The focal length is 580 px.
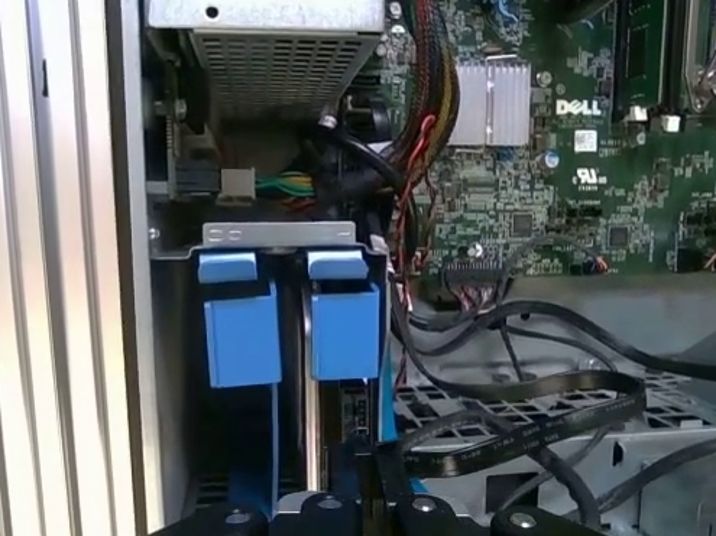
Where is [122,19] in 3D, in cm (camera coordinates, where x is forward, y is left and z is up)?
(13.9, 5.8, 6.1)

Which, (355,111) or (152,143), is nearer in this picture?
(152,143)

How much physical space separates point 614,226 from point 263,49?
0.245 metres

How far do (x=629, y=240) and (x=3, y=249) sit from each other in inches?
13.58

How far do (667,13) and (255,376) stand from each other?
0.948ft

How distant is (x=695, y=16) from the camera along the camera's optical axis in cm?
33.2

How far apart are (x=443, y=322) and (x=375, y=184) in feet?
0.327

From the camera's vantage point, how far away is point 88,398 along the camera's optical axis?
0.300 metres

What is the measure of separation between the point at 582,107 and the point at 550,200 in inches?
2.08

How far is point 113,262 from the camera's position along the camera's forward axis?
0.297 metres

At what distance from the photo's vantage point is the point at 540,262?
330 millimetres

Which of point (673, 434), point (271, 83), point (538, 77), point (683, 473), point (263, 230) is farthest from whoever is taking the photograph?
point (538, 77)

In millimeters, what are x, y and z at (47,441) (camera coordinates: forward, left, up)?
(296, 170, -95)

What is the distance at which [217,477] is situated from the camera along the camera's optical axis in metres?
0.241

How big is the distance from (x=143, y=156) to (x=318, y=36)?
0.187ft

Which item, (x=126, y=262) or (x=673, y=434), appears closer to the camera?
(x=126, y=262)

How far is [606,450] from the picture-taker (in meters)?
0.258

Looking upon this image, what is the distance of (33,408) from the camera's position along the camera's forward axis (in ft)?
0.964

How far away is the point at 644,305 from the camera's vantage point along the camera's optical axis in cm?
35.8

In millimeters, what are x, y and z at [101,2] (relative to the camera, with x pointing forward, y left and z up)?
(290, 132, 137)

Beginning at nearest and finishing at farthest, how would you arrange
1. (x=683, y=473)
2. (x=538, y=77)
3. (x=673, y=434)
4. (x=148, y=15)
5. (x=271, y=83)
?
(x=148, y=15)
(x=271, y=83)
(x=683, y=473)
(x=673, y=434)
(x=538, y=77)

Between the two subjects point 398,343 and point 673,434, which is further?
point 398,343

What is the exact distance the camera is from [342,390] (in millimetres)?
178
